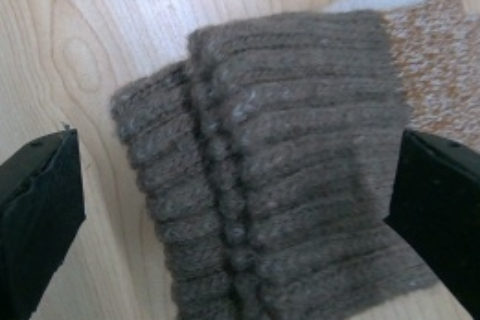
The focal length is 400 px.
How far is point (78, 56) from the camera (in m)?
0.17
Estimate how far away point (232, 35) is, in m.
0.10
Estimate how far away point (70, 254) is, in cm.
16.0
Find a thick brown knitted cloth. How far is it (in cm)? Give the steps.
Pixel: (262, 125)
Edges: (280, 16), (366, 307)
Span in the image = √((366 - 280)² + (307 - 16)²) = 303 px
Actual span ≈ 8.0 cm
Depth = focal length × actual span / span in the image = 400 × 8.0 / 303 = 10.6 cm
